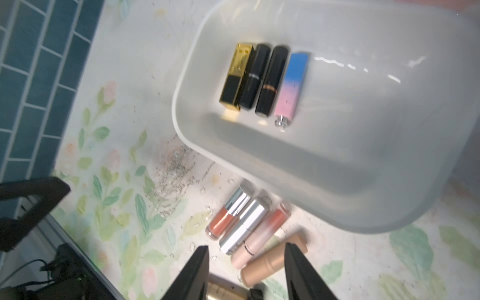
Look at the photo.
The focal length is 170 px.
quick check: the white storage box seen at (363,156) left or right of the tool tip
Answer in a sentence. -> From the hand's current position, the white storage box seen at (363,156) is to the right.
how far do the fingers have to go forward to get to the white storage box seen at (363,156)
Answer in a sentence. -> Depth-wise, along the approach, the white storage box seen at (363,156) lies in front of the fingers by 10.0 centimetres.
